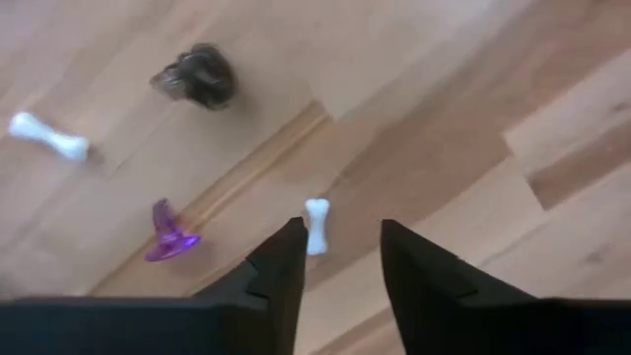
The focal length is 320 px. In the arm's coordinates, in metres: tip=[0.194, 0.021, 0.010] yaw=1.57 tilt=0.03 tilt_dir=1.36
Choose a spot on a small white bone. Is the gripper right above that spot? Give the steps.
Small white bone: pixel (316, 226)
Spot straight below the gripper: (340, 202)
Gap right in the picture ≈ -0.009 m
Gap up in the picture ≈ -0.012 m
Picture right, in the arm's axes = (cos(yaw), sin(yaw)) = (cos(1.57), sin(1.57)) = (0.001, 1.000)
Picture up, in the arm's axes = (-sin(yaw), cos(yaw)) = (-1.000, 0.001)
Move = gap right × picture right + gap up × picture up = -0.009 × (0.001, 1.000) + (-0.012) × (-1.000, 0.001) = (0.012, -0.009) m
Target = tip + move = (0.194, 0.021) + (0.012, -0.009) = (0.206, 0.012) m
Distance to move = √(0.012² + (-0.009)²) = 0.015 m
Lined up (within 0.02 m)? 0.015 < 0.02, so yes
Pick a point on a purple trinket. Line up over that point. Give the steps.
Purple trinket: pixel (170, 235)
Spot straight below the gripper: (340, 202)
Gap right in the picture ≈ -0.072 m
Gap up in the picture ≈ -0.014 m
Picture right, in the arm's axes = (cos(yaw), sin(yaw)) = (cos(1.57), sin(1.57)) = (0.001, 1.000)
Picture up, in the arm's axes = (-sin(yaw), cos(yaw)) = (-1.000, 0.001)
Move = gap right × picture right + gap up × picture up = -0.072 × (0.001, 1.000) + (-0.014) × (-1.000, 0.001) = (0.014, -0.072) m
Target = tip + move = (0.194, 0.021) + (0.014, -0.072) = (0.208, -0.051) m
Distance to move = √(0.014² + (-0.072)²) = 0.073 m
Lined up before the move (within 0.02 m)? 0.073 ≥ 0.02, so no
